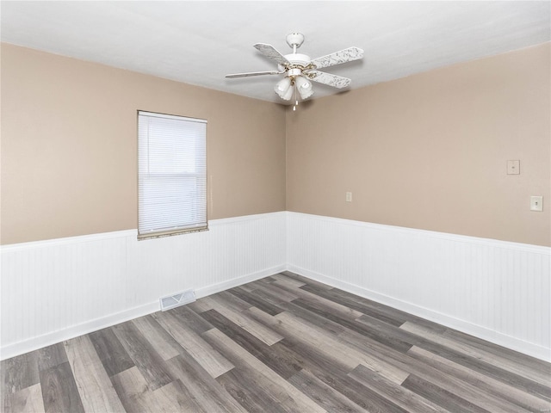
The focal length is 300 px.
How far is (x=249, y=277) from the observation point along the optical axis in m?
4.30

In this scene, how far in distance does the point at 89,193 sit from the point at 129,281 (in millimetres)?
996

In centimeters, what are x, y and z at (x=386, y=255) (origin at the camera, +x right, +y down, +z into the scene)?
(130, 57, 358)

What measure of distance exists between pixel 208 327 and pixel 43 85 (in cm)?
267

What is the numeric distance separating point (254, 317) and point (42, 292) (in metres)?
1.98

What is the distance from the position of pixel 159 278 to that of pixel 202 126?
1862mm

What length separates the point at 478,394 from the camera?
7.02 feet

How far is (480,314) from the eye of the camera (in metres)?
2.87

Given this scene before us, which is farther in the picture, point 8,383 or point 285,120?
point 285,120

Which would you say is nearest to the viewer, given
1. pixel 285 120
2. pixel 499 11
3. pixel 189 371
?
pixel 499 11

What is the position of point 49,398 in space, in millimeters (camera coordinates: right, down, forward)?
(-1558, 1326, 2098)

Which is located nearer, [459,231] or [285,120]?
[459,231]

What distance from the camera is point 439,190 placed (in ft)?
10.2

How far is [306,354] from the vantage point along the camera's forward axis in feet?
8.56

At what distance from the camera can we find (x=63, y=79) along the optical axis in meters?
2.74

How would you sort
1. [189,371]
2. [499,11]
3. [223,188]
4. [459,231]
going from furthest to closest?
[223,188]
[459,231]
[189,371]
[499,11]

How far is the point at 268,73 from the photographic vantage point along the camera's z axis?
227 cm

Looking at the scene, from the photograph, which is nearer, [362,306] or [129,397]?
[129,397]

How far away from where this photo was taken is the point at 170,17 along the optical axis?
206cm

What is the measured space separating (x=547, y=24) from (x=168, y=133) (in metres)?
3.43

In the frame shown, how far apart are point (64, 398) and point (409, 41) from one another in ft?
12.0

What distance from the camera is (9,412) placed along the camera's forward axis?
6.47 ft

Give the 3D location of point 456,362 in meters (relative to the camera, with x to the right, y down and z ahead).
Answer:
(1.49, 1.28, 2.50)
